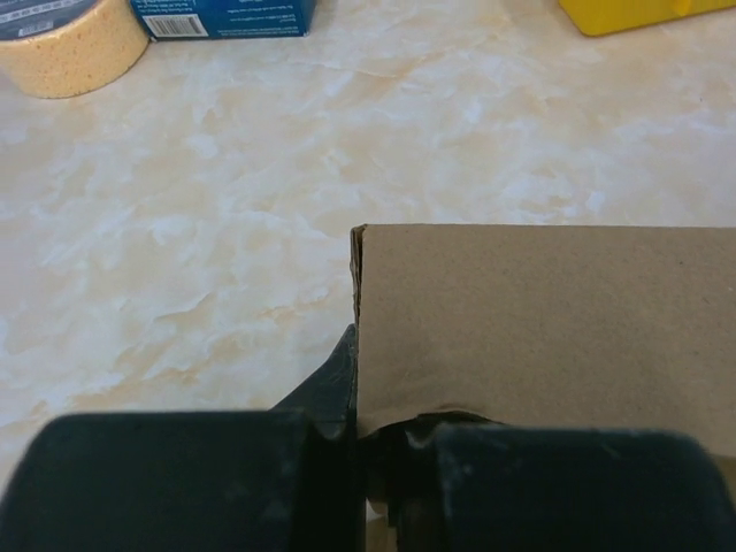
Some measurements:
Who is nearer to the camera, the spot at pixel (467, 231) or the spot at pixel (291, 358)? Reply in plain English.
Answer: Looks like the spot at pixel (467, 231).
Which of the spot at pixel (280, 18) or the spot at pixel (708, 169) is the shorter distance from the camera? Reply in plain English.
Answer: The spot at pixel (708, 169) is the nearer one.
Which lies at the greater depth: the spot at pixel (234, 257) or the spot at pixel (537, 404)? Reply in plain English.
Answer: The spot at pixel (234, 257) is further away.
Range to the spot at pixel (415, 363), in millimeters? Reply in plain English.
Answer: 97 millimeters, roughly.
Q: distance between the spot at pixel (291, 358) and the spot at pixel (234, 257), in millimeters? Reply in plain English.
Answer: Looks like 61 millimeters.
